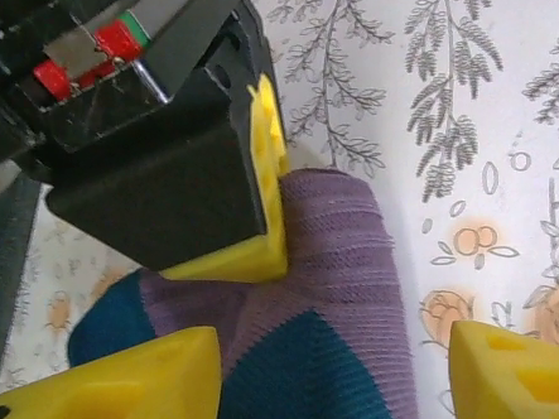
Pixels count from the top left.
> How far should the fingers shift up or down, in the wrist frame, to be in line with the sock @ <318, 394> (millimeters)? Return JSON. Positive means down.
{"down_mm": 26}
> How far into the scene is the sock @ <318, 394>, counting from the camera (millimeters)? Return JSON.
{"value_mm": 115}
